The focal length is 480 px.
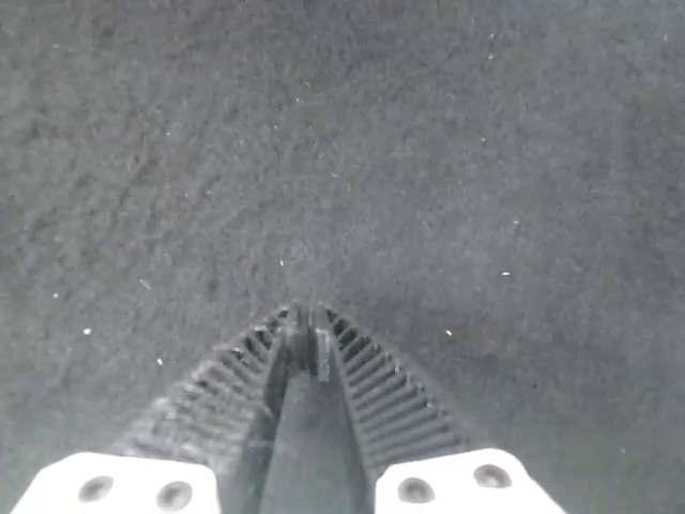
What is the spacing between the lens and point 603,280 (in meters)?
0.159

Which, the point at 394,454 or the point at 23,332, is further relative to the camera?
the point at 23,332

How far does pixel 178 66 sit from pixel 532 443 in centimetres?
16.7

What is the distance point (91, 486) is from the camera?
0.242ft

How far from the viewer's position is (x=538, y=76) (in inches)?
6.52

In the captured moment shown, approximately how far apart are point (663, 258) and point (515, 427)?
0.075 metres

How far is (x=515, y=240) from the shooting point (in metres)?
0.159

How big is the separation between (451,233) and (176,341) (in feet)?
0.299

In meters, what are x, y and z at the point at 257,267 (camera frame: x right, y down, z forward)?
(-0.032, 0.003, 0.153)

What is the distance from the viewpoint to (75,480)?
7.3cm

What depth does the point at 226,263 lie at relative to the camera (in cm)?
15.3

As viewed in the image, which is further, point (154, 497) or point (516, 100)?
point (516, 100)

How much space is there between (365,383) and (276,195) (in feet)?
0.256

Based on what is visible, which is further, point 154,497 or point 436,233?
point 436,233

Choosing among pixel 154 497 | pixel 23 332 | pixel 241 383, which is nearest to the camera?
pixel 154 497

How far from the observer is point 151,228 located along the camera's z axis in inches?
6.04

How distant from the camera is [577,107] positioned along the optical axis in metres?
0.165

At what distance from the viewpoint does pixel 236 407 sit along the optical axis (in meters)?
0.092

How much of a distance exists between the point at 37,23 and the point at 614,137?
0.647 ft

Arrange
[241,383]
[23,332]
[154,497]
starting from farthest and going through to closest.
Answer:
1. [23,332]
2. [241,383]
3. [154,497]

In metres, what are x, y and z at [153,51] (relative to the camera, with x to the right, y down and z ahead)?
(-0.067, -0.068, 0.160)

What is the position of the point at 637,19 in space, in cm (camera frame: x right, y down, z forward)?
(9.8, -8.3, 16.9)

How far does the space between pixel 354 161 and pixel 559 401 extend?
0.331ft
